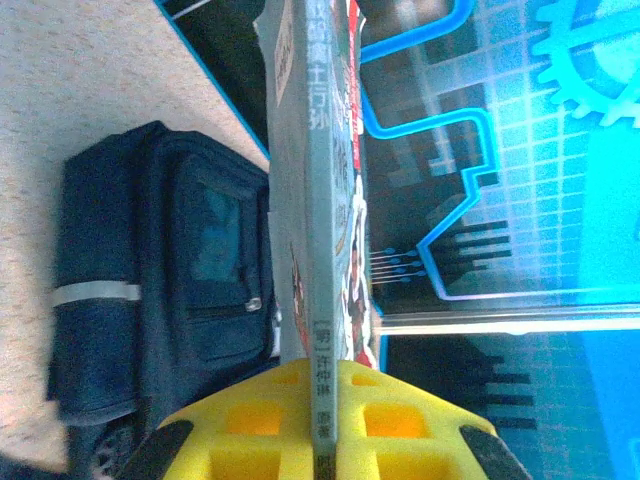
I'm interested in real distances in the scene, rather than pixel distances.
- est. distance the point at (x=540, y=302) to the point at (x=29, y=258): 866 mm
- est. distance the point at (x=450, y=315) to the point at (x=201, y=268): 726 mm
- est. distance the point at (x=449, y=279) to the point at (x=69, y=450): 706 mm
- nearer of the point at (x=201, y=268) and the point at (x=540, y=302): the point at (x=201, y=268)
- the point at (x=29, y=258) distance from lens: 261 mm
- the point at (x=62, y=38) distance from viewpoint: 302 mm
